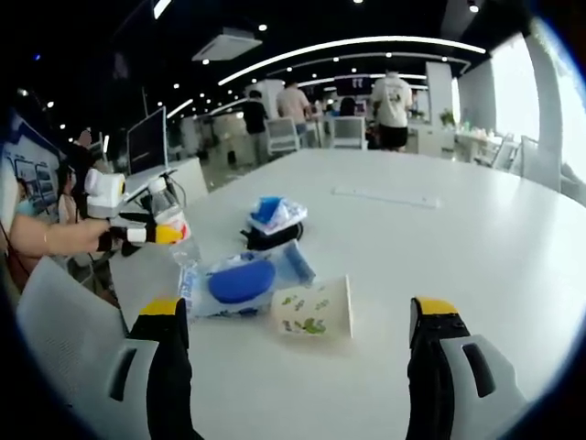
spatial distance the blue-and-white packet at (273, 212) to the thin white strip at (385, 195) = 29.9 centimeters
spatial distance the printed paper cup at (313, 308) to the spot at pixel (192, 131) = 569.2 centimeters
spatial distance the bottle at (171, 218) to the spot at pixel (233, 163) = 488.0 centimeters
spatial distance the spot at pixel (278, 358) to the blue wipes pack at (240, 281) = 13.3 centimeters
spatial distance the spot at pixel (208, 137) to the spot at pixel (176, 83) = 186.0 centimeters
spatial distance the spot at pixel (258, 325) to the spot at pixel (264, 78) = 612.5 centimeters
